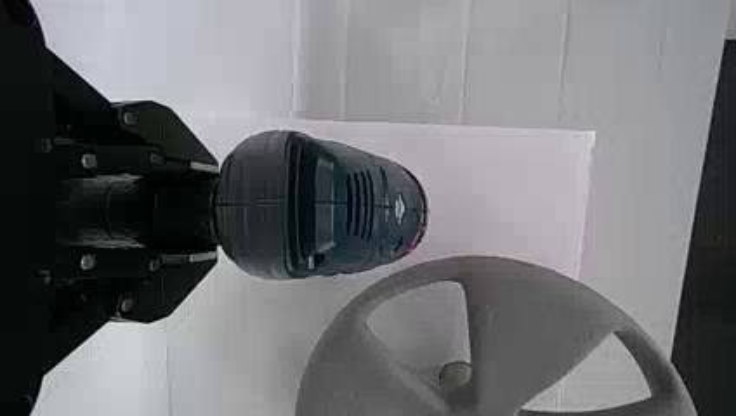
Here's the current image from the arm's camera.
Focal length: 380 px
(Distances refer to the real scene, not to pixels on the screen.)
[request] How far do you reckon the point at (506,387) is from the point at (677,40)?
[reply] Roughly 102.4 cm
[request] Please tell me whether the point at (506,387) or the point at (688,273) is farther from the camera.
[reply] The point at (688,273)
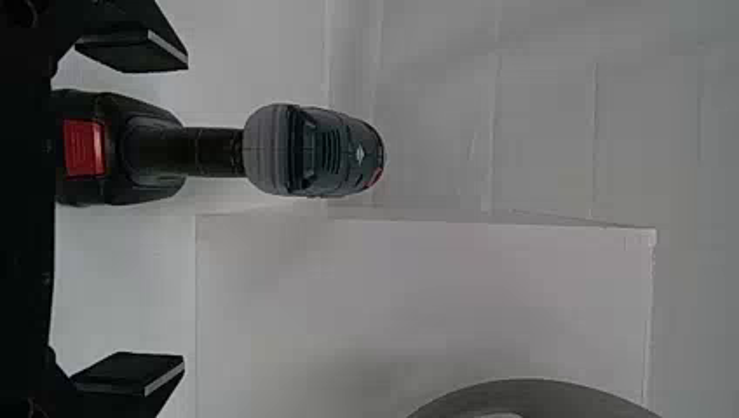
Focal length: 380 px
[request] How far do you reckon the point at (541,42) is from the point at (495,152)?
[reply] Roughly 28.0 cm
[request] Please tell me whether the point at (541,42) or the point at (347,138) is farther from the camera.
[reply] The point at (541,42)
